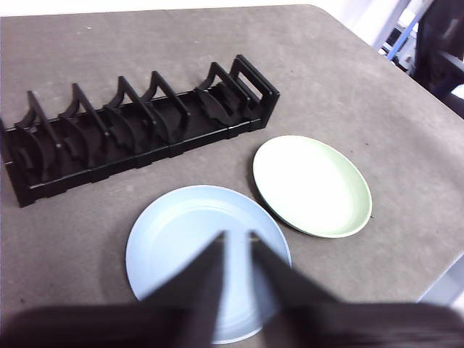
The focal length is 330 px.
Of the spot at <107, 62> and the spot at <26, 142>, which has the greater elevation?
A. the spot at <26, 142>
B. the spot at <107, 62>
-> A
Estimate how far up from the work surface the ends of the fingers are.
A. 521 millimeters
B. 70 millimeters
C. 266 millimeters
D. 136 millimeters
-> C
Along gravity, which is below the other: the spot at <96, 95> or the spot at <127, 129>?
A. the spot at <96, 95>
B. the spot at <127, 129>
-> A
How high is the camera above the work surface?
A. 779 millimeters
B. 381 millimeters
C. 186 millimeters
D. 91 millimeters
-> B
